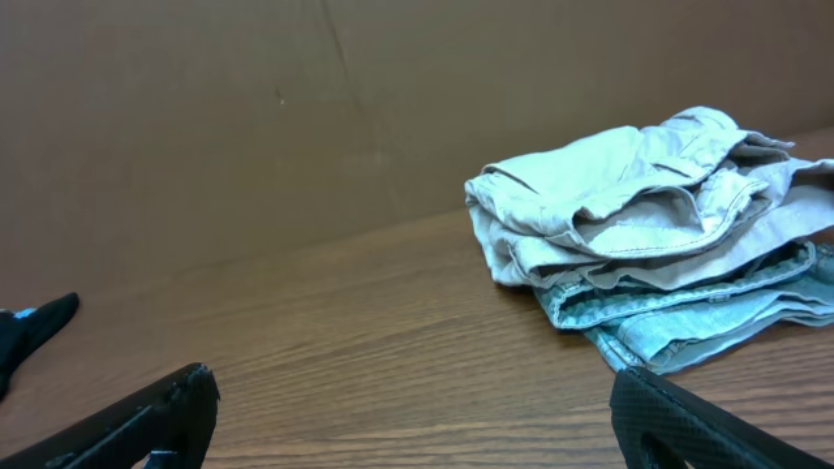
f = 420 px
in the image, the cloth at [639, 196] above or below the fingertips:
Above.
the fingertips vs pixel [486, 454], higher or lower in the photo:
Higher.
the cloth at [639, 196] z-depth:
34 centimeters.
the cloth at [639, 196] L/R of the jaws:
Right.
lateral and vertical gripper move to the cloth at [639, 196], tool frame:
Right 18 centimeters; down 4 centimeters.
